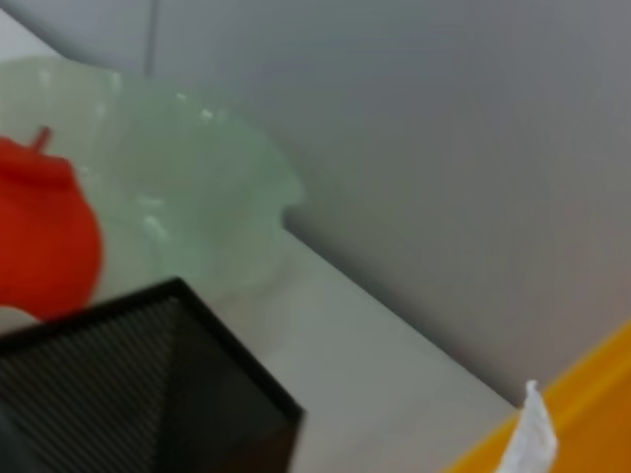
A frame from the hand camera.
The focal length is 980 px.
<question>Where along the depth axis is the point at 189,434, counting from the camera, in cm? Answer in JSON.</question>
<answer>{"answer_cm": 34.4}</answer>
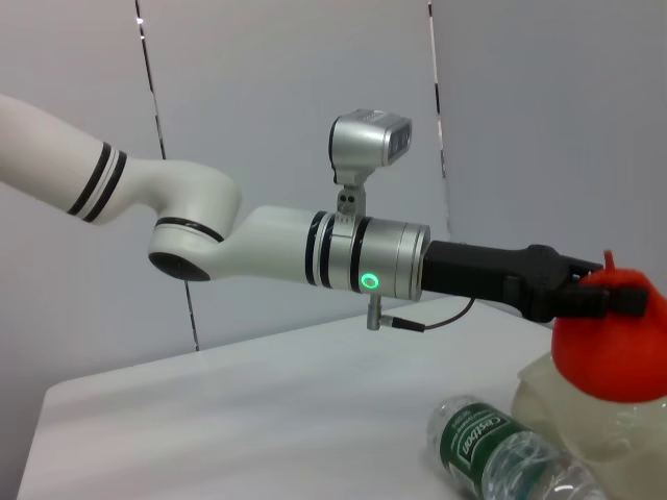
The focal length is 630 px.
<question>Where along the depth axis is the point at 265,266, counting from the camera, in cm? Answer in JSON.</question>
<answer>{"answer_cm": 46.5}</answer>
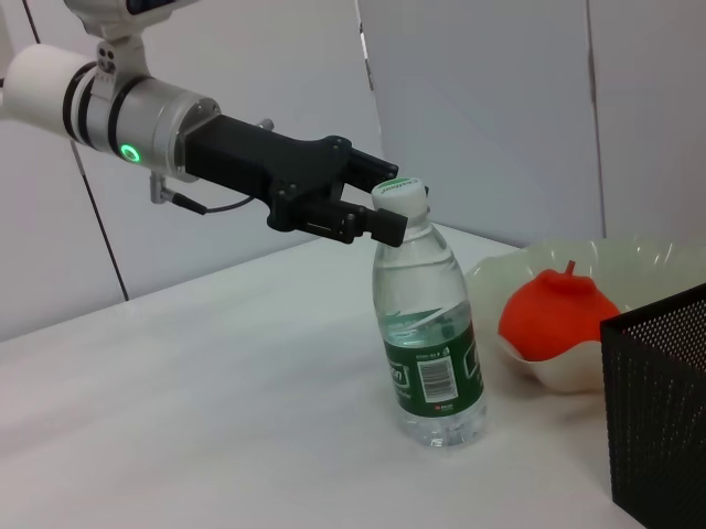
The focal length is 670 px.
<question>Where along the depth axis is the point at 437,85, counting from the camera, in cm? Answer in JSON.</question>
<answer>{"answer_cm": 81.7}</answer>
